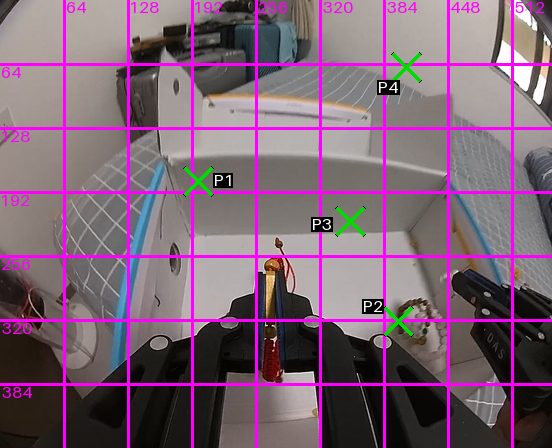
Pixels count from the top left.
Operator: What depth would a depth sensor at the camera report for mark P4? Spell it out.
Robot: Thirty-one inches.
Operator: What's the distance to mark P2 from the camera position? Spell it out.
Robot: Nine inches.
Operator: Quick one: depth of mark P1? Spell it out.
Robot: Eight inches.
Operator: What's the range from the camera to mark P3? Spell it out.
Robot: Eleven inches.
